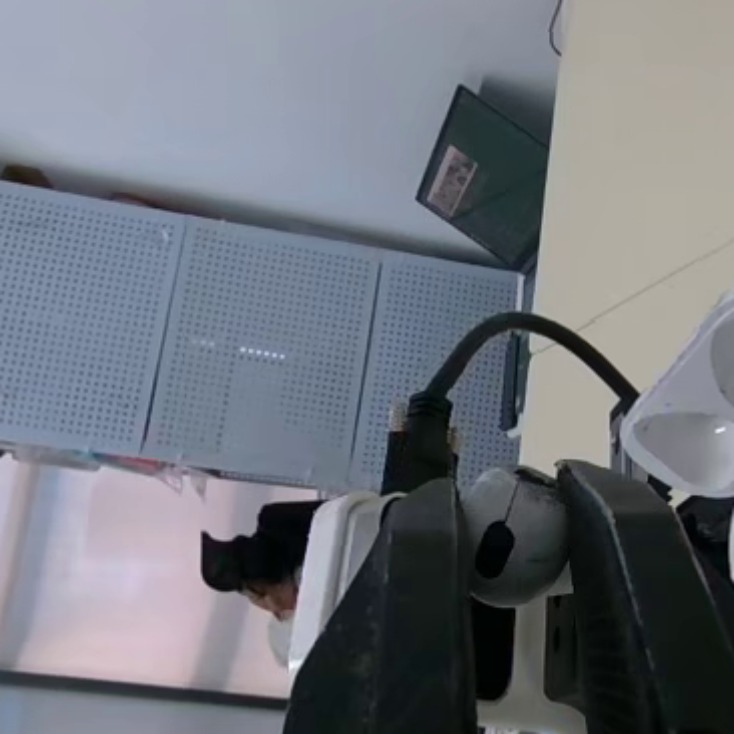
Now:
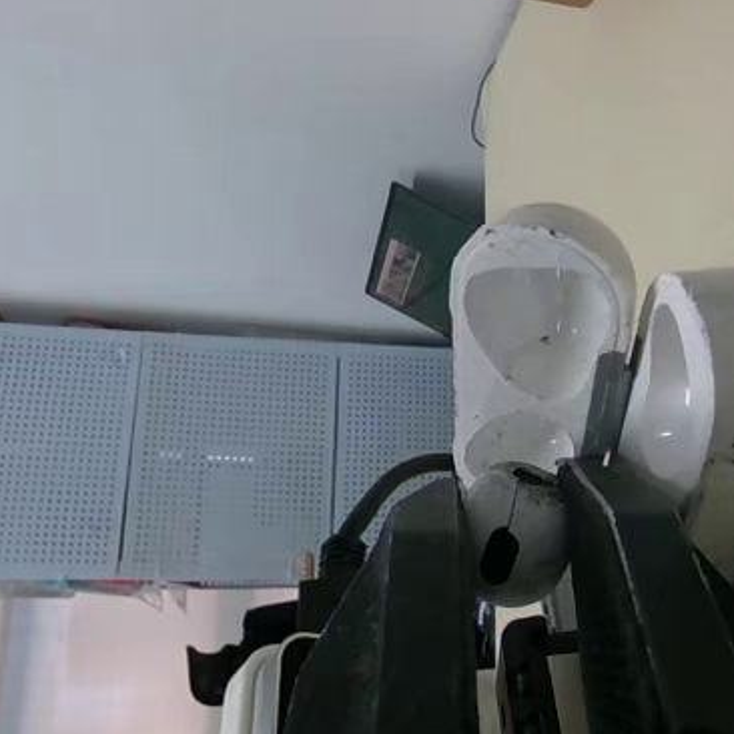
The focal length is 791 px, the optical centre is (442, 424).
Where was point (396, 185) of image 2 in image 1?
[461, 89]
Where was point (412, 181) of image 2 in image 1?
[479, 86]
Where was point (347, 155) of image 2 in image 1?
[415, 51]
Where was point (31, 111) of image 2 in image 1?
out of view
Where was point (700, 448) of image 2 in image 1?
moved
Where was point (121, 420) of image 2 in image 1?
[158, 301]
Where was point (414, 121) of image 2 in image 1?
[488, 21]
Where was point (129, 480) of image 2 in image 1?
[160, 362]
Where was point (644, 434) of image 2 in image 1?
moved
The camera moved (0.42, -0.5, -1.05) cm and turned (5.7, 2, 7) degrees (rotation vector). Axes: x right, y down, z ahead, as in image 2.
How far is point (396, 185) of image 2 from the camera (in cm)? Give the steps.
Match in image 1: (461, 89)
Lens distortion: small
Corrected for the turn = (461, 89) rotated by (-5.7, -2, -7) degrees = (398, 180)
Parallax in y = 180 - 185 = -5 px, too small to triangulate
Estimated depth: about 96.8 cm
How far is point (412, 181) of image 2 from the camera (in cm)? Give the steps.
Match in image 1: (479, 86)
Lens distortion: small
Corrected for the turn = (479, 86) rotated by (-5.7, -2, -7) degrees = (415, 175)
Parallax in y = 175 - 181 = -6 px, too small to triangulate
Estimated depth: about 98.1 cm
